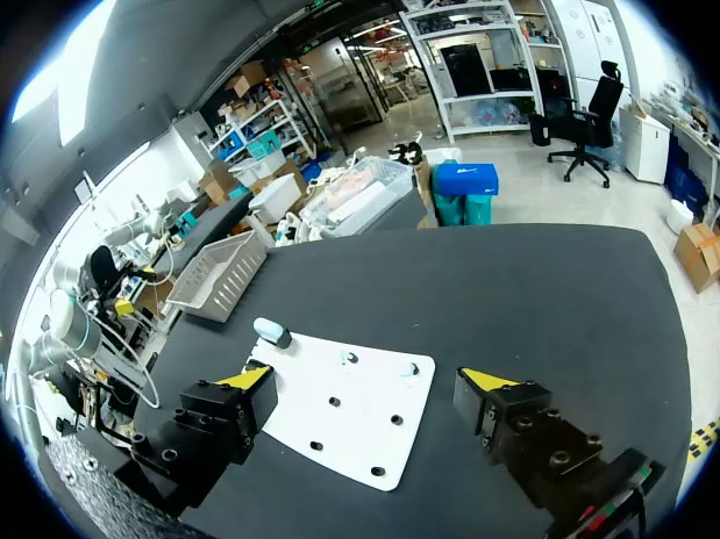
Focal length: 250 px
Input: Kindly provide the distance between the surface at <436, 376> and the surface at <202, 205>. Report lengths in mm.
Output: 4172 mm
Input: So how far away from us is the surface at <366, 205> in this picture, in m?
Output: 0.724 m
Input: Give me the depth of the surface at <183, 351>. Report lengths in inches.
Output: 20.0 in
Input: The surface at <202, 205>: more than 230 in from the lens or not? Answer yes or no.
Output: no
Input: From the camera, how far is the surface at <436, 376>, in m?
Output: 0.244 m
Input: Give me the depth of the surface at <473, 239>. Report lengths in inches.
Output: 14.2 in
